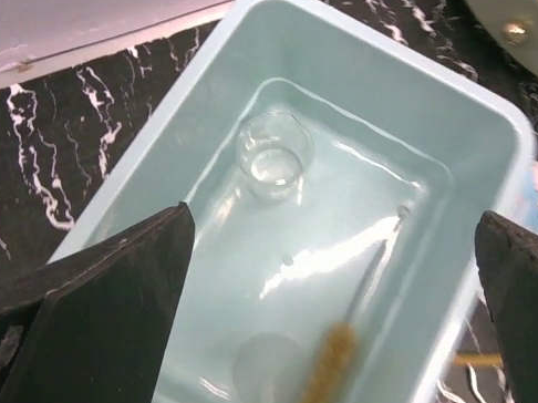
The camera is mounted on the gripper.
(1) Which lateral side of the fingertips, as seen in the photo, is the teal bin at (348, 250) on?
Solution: right
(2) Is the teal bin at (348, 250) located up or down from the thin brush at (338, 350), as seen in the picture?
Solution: up
